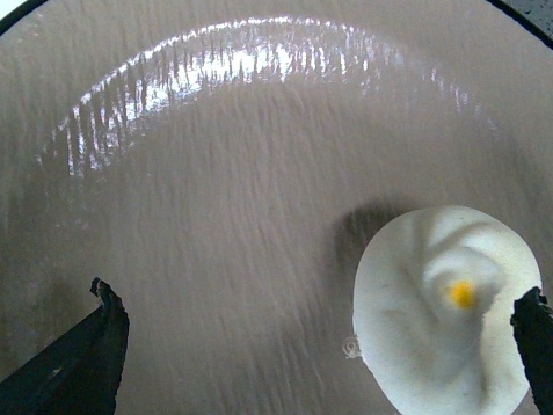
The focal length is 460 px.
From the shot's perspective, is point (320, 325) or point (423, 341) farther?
point (320, 325)

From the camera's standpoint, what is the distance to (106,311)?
0.294ft

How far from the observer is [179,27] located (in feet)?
0.491

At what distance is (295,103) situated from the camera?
16.1 centimetres

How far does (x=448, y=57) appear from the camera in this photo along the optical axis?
163mm

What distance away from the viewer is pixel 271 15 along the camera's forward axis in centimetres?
15.8

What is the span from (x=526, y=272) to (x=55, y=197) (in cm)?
13.0

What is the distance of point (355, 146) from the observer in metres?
0.160

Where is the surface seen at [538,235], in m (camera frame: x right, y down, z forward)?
(0.085, 0.009, 0.149)

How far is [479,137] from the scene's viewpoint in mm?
161

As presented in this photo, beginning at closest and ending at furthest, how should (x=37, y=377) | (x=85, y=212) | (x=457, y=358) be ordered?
1. (x=37, y=377)
2. (x=457, y=358)
3. (x=85, y=212)

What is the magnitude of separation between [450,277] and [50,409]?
92mm

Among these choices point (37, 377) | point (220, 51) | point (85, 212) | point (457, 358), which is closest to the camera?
point (37, 377)

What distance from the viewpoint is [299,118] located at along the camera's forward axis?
16.0cm

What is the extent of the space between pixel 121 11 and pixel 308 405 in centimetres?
13.0

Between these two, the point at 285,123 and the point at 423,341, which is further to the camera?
the point at 285,123

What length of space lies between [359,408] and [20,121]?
4.93 inches

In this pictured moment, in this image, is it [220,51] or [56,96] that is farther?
[220,51]

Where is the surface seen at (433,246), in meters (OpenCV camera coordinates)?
(0.041, 0.010, 0.121)

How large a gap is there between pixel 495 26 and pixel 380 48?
39mm

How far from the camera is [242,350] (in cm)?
13.2

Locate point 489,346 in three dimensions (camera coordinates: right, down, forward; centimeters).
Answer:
(5.1, 3.3, 11.0)

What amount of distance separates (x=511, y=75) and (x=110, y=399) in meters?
0.157
